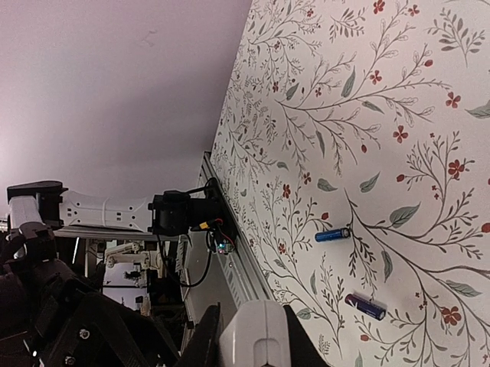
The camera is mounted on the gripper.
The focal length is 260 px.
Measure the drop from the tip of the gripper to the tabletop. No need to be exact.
6 inches

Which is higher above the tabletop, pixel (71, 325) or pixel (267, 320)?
Pixel (71, 325)

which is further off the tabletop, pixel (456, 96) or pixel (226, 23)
Pixel (226, 23)

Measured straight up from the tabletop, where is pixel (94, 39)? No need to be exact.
13 inches

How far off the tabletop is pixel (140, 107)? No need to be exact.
8 inches

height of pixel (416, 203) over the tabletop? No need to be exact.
0 inches

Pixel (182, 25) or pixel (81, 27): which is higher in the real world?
Pixel (81, 27)

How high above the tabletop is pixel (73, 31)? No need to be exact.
15 inches

